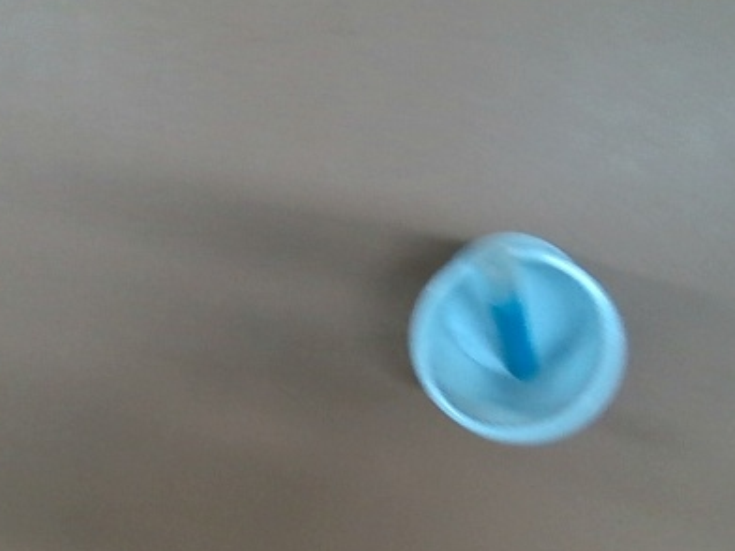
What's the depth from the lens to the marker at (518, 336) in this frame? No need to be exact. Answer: 379 mm.
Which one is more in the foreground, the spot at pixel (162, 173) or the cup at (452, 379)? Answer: The cup at (452, 379).
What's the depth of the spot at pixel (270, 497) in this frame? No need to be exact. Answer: 474 mm.
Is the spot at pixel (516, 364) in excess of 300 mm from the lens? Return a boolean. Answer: True
